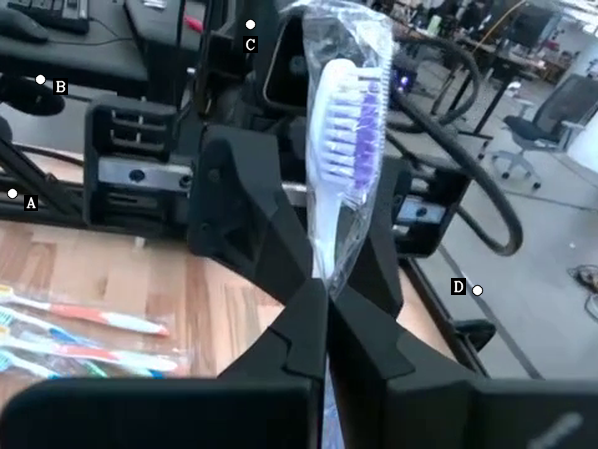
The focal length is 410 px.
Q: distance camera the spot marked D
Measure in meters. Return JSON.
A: {"value_m": 2.344}
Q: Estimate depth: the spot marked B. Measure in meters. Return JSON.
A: {"value_m": 0.753}
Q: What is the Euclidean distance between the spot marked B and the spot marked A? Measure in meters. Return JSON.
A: {"value_m": 0.374}
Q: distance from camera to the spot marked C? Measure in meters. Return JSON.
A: {"value_m": 0.219}
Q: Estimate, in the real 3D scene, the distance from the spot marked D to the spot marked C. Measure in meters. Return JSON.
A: {"value_m": 2.417}
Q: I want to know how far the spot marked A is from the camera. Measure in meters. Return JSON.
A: {"value_m": 0.495}
